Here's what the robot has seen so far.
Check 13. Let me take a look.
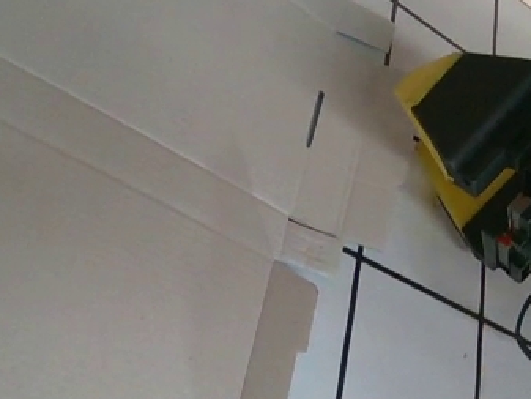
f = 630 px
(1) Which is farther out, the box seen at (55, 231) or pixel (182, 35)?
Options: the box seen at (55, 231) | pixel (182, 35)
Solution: pixel (182, 35)
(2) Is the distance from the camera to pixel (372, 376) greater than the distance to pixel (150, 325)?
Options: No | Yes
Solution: Yes
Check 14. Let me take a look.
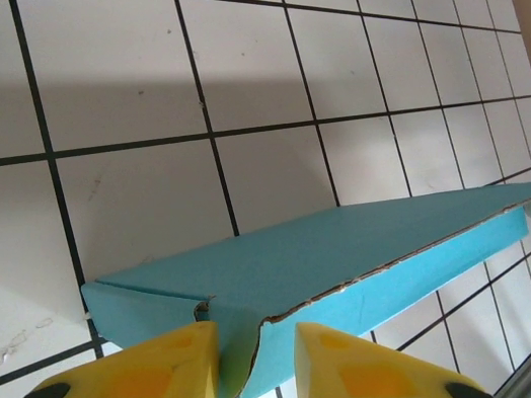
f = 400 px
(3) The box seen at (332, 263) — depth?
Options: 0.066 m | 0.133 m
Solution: 0.133 m
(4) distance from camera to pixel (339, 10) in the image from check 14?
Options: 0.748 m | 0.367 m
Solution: 0.367 m
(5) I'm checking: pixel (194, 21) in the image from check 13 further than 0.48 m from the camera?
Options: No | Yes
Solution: No
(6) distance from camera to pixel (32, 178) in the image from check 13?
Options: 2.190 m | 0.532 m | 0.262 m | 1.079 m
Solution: 0.262 m
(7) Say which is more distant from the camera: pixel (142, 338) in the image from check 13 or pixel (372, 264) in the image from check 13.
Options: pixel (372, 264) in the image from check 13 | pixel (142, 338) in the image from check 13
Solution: pixel (372, 264) in the image from check 13
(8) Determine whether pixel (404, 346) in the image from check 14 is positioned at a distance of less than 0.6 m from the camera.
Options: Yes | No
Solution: Yes
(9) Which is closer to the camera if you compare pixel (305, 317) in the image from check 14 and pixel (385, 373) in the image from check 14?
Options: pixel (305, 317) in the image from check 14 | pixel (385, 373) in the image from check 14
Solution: pixel (385, 373) in the image from check 14
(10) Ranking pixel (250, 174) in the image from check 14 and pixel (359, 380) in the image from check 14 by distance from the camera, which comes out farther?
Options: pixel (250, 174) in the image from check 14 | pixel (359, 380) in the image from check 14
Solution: pixel (250, 174) in the image from check 14
